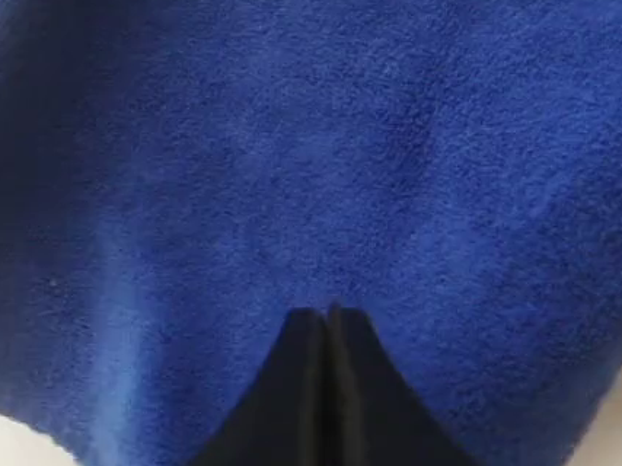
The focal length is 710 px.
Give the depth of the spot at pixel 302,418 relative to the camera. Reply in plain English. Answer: Approximately 3.3 inches.
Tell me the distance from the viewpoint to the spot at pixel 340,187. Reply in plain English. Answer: Its depth is about 6.2 inches.
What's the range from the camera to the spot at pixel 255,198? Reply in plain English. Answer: Maybe 6.5 inches.
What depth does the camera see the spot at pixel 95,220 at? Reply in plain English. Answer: 7.0 inches, roughly.
